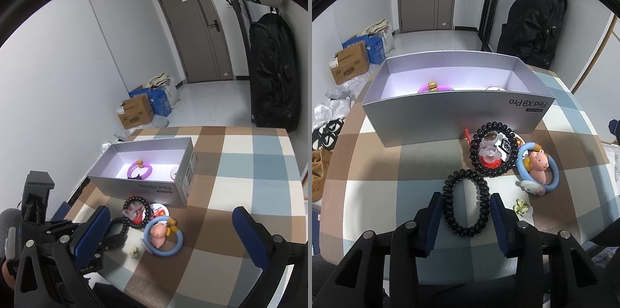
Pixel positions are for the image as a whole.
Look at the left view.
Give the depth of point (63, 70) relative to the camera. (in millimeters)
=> Depth: 802 mm.
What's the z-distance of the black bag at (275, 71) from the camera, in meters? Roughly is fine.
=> The camera is 0.25 m from the black bag at (275, 71).
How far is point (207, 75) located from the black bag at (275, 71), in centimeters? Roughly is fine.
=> It comes to 221 cm.
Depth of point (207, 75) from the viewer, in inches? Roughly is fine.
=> That's 82 in.
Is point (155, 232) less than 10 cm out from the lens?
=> No
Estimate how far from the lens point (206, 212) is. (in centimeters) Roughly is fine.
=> It's 18 cm away.
